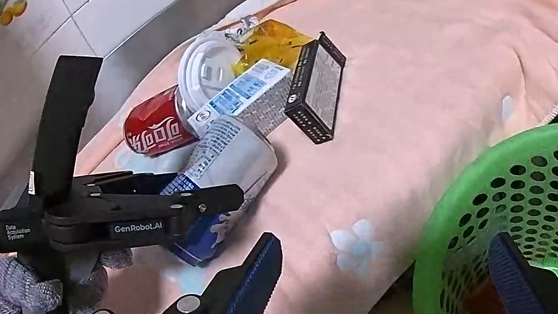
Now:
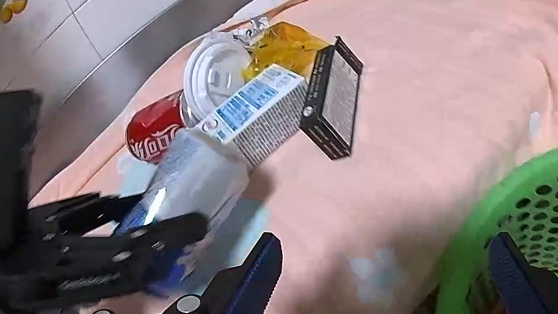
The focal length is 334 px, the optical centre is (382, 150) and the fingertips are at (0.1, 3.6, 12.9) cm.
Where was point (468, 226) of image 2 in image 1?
[443, 203]
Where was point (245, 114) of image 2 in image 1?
[235, 104]
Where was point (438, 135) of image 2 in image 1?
[415, 120]
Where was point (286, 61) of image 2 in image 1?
[274, 57]
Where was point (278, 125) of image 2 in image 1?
[266, 114]
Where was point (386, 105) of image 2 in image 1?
[367, 93]
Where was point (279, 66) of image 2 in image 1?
[267, 60]
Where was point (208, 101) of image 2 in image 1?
[201, 94]
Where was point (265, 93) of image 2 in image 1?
[254, 84]
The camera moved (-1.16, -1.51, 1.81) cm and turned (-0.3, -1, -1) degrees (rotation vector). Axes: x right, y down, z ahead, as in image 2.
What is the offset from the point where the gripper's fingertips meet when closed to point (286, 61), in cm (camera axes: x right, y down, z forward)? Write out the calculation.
Same point in image 1: (274, 57)
Lens distortion: small
Corrected for the turn = (274, 57) rotated by (0.3, 1, 1) degrees = (282, 54)
Disparity in y = 54 - 61 = -7 px, too small to triangulate
Estimated depth ~ 32.3 cm
Right of the camera ~ -9.8 cm
Down from the camera ~ -9.1 cm
Offset = (right, down, depth) - fingertips = (-9.8, -9.1, 32.3) - (0.1, 3.6, 12.9) = (-9.9, -12.7, 19.4) cm
Would the fingertips close on that exact spot? no
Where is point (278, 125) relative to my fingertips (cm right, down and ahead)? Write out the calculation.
Same point in image 1: (266, 114)
Lens distortion: too large to triangulate
Estimated depth ~ 28.4 cm
Right of the camera ~ -9.2 cm
Down from the camera ~ -2.2 cm
Offset = (right, down, depth) - fingertips = (-9.2, -2.2, 28.4) - (0.1, 3.6, 12.9) = (-9.3, -5.8, 15.5) cm
Would the fingertips close on that exact spot? no
